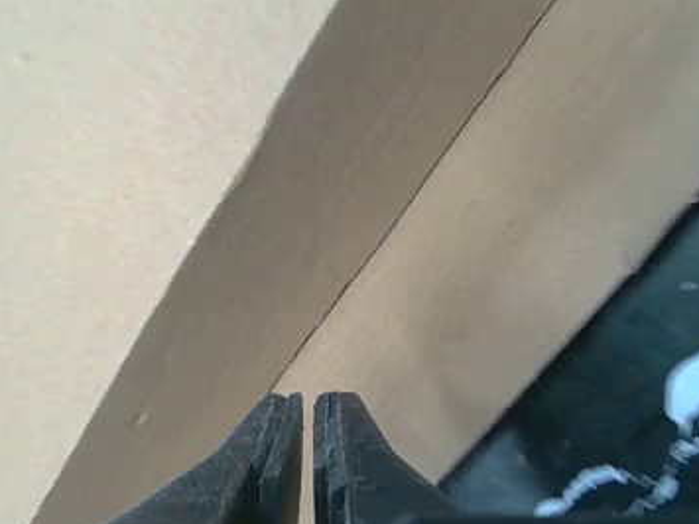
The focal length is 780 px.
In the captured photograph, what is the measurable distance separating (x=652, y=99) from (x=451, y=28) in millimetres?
45

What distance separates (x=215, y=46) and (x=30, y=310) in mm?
77

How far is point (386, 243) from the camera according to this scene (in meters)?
0.203

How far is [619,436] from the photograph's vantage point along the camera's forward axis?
0.168 m

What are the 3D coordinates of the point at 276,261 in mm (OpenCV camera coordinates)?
(-17, 0, 177)

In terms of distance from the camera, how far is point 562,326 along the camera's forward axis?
17.6 centimetres

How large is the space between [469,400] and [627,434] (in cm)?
3.8

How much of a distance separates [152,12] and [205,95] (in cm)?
2.2

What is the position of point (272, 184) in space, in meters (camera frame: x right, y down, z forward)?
(-0.015, -0.015, 0.156)

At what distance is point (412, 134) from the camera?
0.177 meters

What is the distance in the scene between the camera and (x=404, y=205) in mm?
197

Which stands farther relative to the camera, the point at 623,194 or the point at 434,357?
the point at 434,357

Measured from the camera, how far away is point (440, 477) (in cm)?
19.3

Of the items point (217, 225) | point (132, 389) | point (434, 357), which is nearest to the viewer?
point (217, 225)

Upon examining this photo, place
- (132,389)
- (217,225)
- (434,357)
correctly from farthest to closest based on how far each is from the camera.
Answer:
(434,357)
(132,389)
(217,225)

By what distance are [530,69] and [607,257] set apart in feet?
0.151

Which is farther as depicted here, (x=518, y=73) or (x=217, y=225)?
(x=518, y=73)

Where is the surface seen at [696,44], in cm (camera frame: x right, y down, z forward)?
(7.0, -4.4, 16.0)

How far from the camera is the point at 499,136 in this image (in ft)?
0.604

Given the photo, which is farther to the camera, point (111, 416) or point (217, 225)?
point (111, 416)

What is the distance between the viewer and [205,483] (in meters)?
0.103

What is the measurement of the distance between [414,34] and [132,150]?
61mm

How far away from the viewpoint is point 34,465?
0.182 m
